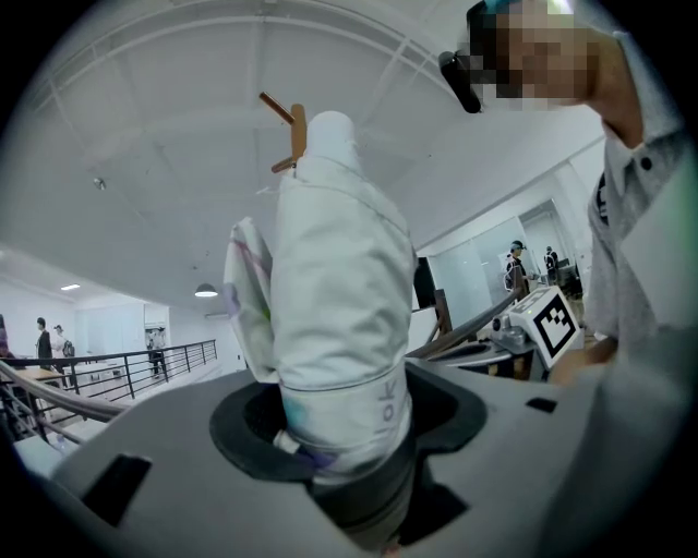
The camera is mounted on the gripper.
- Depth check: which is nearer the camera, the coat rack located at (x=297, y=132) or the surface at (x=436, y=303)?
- The coat rack located at (x=297, y=132).
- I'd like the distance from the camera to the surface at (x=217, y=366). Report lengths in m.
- Around 4.949 metres.
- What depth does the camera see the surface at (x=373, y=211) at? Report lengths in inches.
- Around 3.0 inches.
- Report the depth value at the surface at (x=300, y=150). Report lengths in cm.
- Around 23.2 centimetres.
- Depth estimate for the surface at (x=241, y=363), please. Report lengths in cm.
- Around 588.1 centimetres.
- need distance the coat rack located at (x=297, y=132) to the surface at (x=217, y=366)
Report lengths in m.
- Around 7.862 metres.
